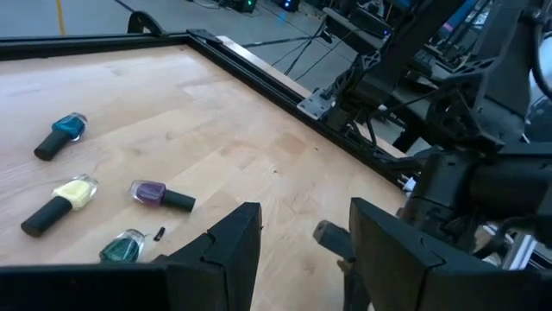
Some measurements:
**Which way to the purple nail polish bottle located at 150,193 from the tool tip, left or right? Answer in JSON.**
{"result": "left"}

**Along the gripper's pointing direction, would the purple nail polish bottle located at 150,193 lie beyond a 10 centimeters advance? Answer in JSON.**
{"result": true}

